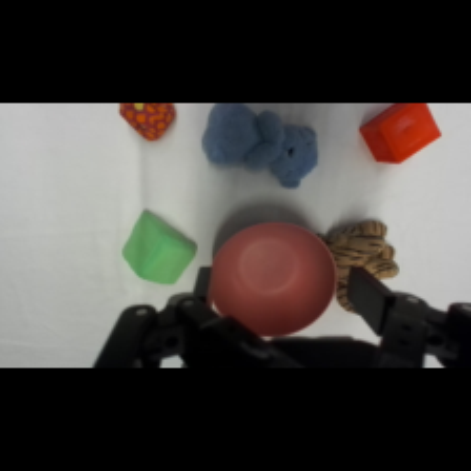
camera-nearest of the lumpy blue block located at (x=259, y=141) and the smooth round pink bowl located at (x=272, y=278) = lumpy blue block
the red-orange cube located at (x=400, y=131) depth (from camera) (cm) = 30
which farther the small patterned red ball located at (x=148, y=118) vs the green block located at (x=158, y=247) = green block
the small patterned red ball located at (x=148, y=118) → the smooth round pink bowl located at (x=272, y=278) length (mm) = 284
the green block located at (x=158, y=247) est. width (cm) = 10
